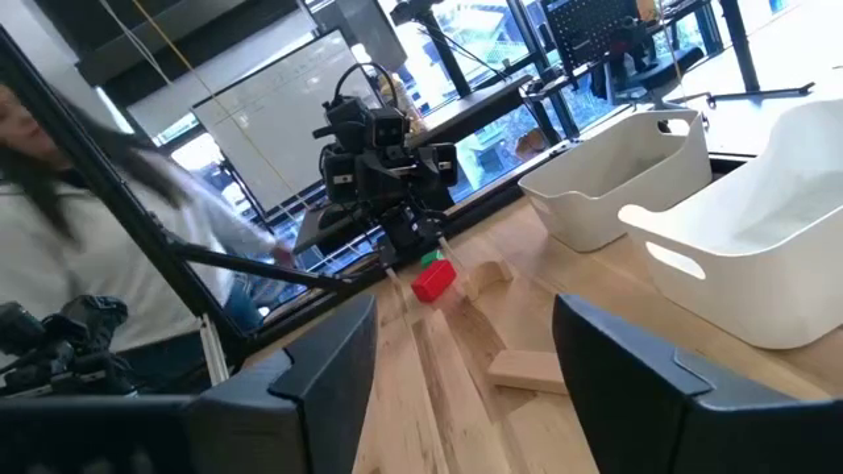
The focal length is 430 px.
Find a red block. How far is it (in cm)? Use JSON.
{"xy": [435, 281], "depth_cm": 59.1}
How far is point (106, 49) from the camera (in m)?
2.937
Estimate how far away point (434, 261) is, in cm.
68.0
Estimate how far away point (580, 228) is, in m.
0.477
